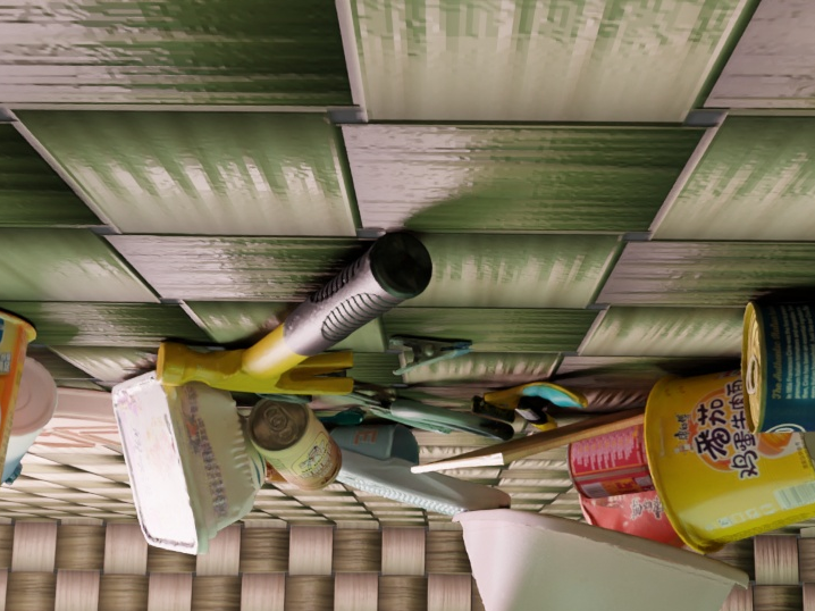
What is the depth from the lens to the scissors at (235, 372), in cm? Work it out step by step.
Edges: (154, 369), (352, 379)
True span across the line of sight ≈ 15.3 cm
Span in the image = √((352 - 154)² + (379 - 369)²) = 198 px
Focal length ≈ 1040 px
Depth = focal length × true span / span in the image = 1040 × 15.3 / 198 = 80.4 cm
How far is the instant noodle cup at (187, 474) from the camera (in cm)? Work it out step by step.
Edges: (190, 382), (191, 555)
True span across the line of sight ≈ 13.4 cm
Span in the image = √((191 - 190)² + (555 - 382)²) = 173 px
Depth = focal length × true span / span in the image = 1040 × 13.4 / 173 = 80.6 cm
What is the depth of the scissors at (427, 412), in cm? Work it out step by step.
Edges: (318, 401), (509, 422)
True span across the line of sight ≈ 16.2 cm
Span in the image = √((509 - 318)² + (422 - 401)²) = 192 px
Depth = focal length × true span / span in the image = 1040 × 16.2 / 192 = 87.8 cm
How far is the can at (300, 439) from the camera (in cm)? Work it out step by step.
Edges: (258, 401), (327, 486)
True span across the line of sight ≈ 9.8 cm
Span in the image = √((327 - 258)² + (486 - 401)²) = 109 px
Depth = focal length × true span / span in the image = 1040 × 9.8 / 109 = 93.5 cm
